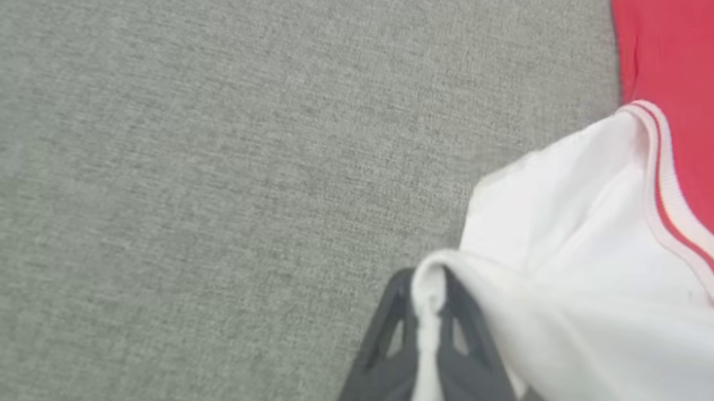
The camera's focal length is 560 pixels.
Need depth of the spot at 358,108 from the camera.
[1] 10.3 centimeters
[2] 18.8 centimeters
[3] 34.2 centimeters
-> 2
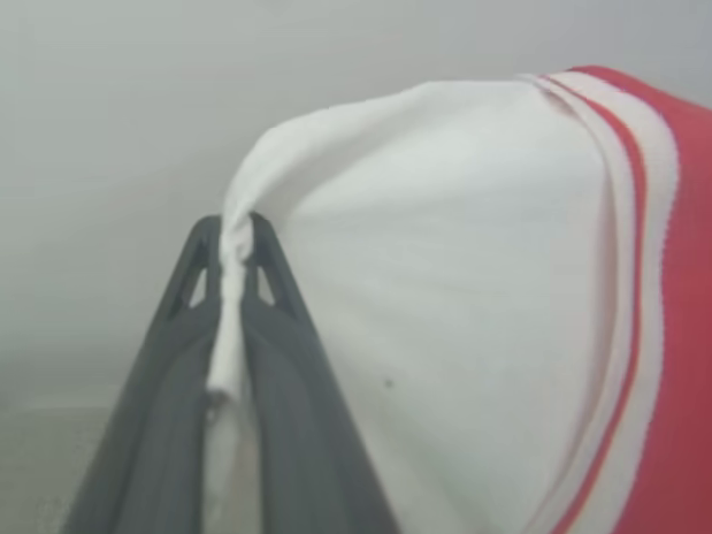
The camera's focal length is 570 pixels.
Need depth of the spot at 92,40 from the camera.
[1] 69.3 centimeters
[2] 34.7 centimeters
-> 2
